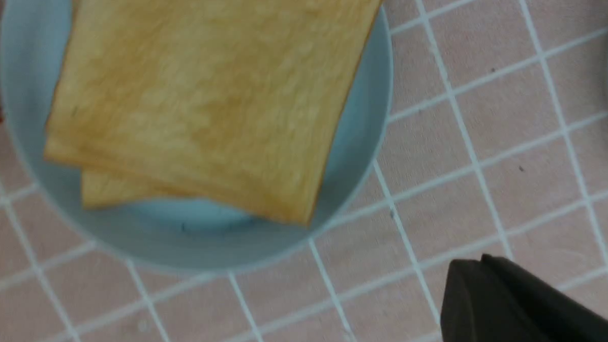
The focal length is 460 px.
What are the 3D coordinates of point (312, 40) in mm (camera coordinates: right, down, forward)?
(4, -59, 208)

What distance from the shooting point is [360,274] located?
25.7 centimetres

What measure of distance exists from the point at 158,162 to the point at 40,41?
0.092 m

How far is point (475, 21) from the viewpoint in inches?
9.63

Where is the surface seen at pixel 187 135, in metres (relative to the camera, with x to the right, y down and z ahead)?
(-0.054, -0.017, 0.215)

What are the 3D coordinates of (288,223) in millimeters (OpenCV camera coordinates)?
(-8, 27, 235)

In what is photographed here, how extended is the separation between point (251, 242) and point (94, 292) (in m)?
0.103

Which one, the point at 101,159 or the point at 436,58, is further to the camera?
the point at 436,58

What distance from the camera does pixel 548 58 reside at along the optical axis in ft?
0.802

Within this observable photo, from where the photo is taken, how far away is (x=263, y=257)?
0.226 metres

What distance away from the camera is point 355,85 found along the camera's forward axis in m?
0.239

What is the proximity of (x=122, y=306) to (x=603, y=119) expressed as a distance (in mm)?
284

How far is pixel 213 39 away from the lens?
0.212 meters

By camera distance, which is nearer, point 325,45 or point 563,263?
point 325,45

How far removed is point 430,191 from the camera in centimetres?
25.2

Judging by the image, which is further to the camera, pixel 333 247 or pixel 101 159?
pixel 333 247

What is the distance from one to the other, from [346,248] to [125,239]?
0.117 meters

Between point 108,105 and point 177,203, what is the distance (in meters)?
0.064

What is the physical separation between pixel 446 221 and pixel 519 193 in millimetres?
42

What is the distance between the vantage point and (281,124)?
0.213m

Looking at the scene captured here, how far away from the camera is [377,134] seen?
0.735 feet
